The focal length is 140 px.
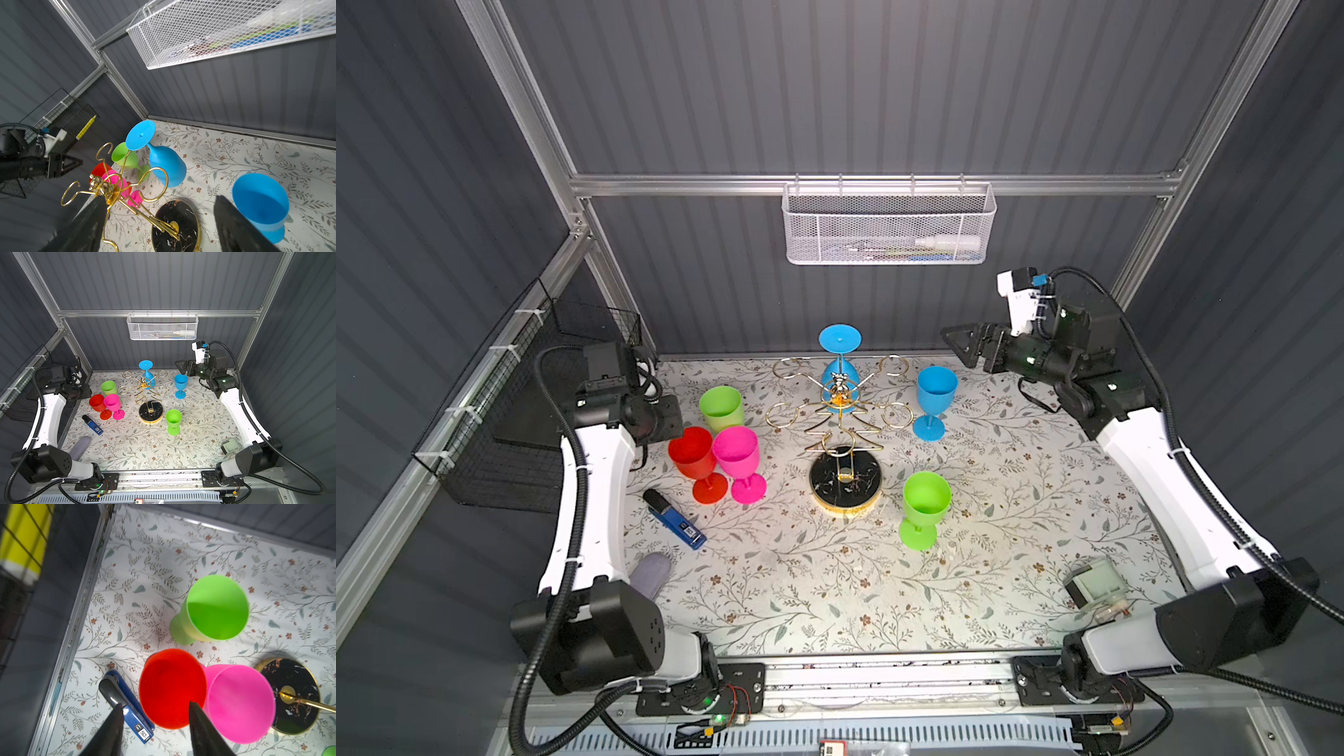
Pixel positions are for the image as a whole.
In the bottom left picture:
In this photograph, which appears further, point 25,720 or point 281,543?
point 281,543

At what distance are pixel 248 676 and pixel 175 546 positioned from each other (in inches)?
13.12

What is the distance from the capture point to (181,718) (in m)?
0.175

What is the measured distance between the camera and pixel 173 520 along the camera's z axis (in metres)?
0.391

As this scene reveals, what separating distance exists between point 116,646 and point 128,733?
177 mm

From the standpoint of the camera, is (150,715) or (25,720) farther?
(25,720)

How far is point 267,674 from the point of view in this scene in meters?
0.342

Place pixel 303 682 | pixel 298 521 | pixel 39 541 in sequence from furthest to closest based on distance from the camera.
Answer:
pixel 298 521 > pixel 303 682 > pixel 39 541

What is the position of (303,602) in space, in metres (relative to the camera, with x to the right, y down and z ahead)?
(0.356, -0.069, 0.407)

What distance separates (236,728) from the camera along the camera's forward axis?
188mm

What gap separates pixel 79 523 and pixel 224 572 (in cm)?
38.0

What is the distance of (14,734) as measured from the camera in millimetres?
253

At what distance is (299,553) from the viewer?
16.88 inches

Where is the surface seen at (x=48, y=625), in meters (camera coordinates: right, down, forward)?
(-0.262, -0.009, 0.286)

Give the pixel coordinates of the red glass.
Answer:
[172,689]

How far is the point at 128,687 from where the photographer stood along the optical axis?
0.312m

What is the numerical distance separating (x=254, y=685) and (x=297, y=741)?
288 mm

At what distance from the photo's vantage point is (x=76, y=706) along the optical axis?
0.290 metres
